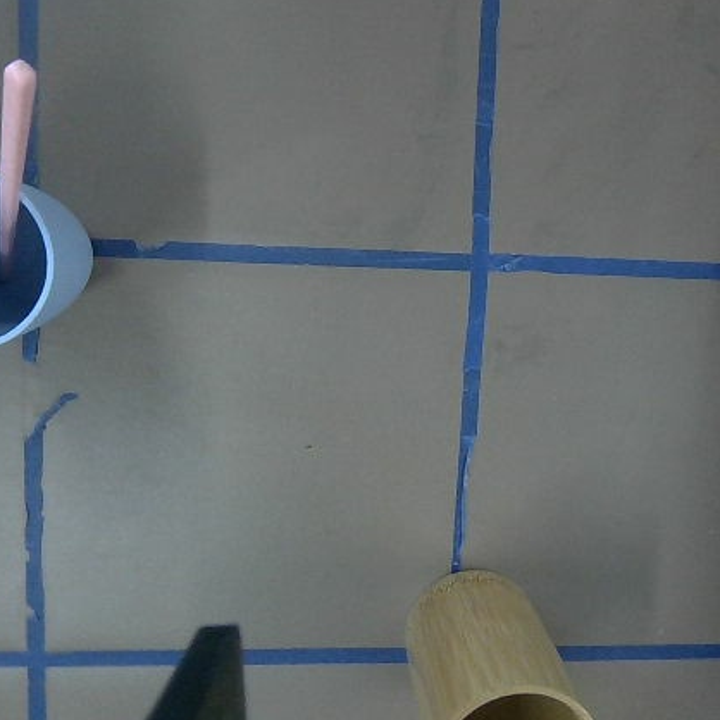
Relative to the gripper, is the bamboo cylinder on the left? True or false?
False

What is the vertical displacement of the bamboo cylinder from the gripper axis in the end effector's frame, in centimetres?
Down 11.5 centimetres

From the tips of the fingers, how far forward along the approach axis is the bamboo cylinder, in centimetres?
19.3 centimetres

